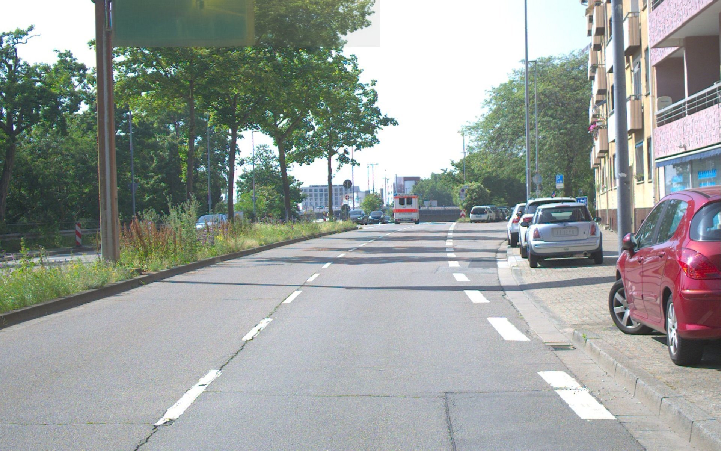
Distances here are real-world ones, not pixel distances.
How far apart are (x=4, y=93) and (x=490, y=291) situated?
132 ft

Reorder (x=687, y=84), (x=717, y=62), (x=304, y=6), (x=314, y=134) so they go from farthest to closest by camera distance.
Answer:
(x=314, y=134)
(x=687, y=84)
(x=717, y=62)
(x=304, y=6)

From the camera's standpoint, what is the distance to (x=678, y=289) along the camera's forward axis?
10.7 meters

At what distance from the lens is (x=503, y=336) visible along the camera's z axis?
1544 cm

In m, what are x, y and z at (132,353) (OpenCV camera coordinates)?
(-2.39, 1.40, 13.65)

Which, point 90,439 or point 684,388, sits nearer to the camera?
point 90,439

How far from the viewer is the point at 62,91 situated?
58.8m

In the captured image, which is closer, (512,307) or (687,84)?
(512,307)

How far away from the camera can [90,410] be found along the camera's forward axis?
981cm

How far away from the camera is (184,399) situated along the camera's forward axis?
1039cm

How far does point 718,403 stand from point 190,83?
32.3 m

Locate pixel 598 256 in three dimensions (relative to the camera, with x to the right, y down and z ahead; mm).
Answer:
(5363, 784, 28715)

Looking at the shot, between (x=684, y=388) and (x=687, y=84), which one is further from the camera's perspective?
(x=687, y=84)

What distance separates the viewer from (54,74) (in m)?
60.5

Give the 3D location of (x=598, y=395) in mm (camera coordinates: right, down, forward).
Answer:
(1971, 1419, 10555)

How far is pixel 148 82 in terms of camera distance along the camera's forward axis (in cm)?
3874

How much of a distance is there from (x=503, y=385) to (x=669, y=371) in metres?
1.41

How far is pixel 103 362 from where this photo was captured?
508 inches

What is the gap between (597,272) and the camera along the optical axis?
27.4 metres

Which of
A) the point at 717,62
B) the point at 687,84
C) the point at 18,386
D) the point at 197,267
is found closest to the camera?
the point at 18,386

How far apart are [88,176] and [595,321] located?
62.8 meters

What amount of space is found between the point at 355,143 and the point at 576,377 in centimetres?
6692

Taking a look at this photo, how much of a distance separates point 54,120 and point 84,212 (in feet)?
46.7
